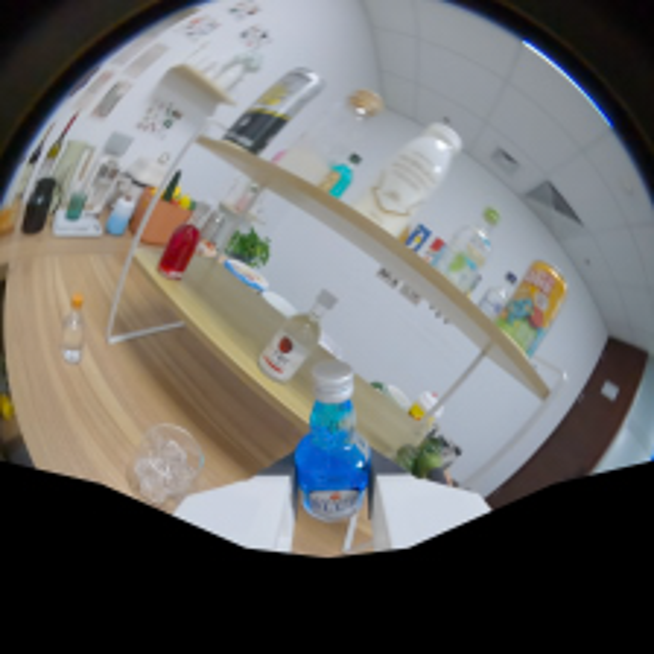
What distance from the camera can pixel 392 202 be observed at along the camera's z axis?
194 millimetres

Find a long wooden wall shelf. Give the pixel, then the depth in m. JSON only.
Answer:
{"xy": [366, 235], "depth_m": 0.189}

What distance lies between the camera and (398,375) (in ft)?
6.768

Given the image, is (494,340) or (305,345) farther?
(305,345)

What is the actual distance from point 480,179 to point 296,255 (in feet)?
5.939

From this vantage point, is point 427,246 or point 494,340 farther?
point 427,246

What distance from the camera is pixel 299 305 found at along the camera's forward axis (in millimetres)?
2161

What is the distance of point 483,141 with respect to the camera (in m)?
1.285

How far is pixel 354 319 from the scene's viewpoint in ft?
6.808

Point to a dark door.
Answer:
(585, 424)

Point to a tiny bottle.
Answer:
[74,334]

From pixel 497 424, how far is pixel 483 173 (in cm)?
234.1

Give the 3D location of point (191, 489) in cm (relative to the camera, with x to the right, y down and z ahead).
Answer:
(-12.9, 15.2, 17.9)

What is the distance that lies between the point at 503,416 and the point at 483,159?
2.367 m

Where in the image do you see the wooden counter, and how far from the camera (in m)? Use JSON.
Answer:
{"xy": [132, 395], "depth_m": 0.264}

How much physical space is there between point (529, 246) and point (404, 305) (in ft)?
4.430

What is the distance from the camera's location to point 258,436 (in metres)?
0.374

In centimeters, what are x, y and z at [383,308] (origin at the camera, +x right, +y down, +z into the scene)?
(45.5, -16.7, 200.7)

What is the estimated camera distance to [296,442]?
1.379 ft

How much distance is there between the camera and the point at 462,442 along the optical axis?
2016 mm

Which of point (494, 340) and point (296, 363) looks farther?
point (296, 363)
